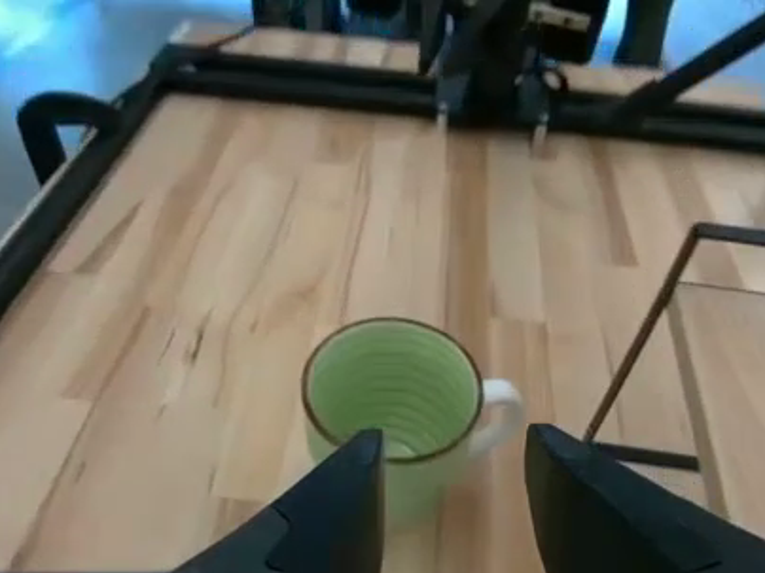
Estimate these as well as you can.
Seen from the wrist camera, should the robot steer its gripper left or right to approach the handle near [500, 396]?
A: left B: right
B
If this photo were printed across a two-page spread, which page would the handle near [500, 396] be on, right or left?
A: left B: right
B
